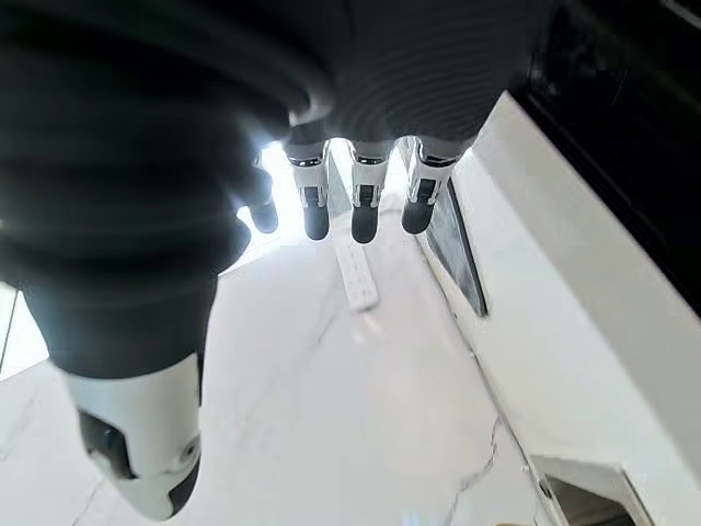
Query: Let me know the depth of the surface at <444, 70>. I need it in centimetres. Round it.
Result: 7 cm
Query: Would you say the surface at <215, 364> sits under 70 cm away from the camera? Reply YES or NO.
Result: NO
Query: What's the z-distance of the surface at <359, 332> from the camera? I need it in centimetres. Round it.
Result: 83 cm
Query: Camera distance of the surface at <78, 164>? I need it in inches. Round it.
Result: 2 in
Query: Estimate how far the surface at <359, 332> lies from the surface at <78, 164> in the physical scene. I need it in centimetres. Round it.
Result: 80 cm
